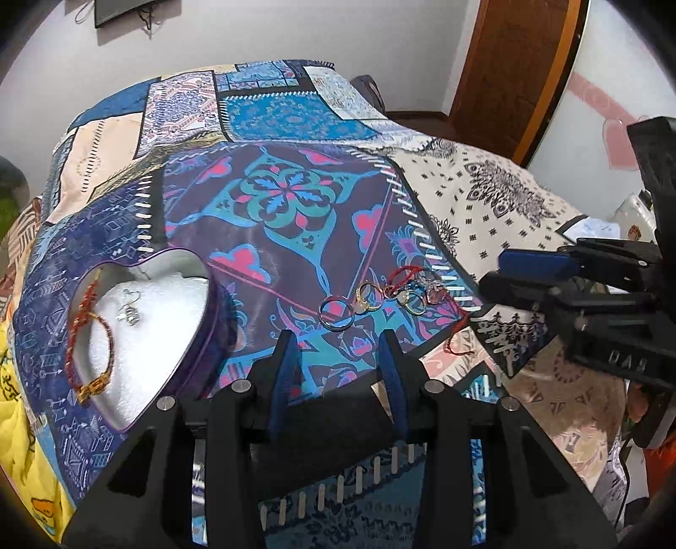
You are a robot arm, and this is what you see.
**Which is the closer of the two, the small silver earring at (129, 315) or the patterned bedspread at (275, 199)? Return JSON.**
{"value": "small silver earring"}

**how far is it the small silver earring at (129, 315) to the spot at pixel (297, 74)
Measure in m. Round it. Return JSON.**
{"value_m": 0.64}

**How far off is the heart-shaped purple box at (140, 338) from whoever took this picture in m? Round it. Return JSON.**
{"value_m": 0.10}

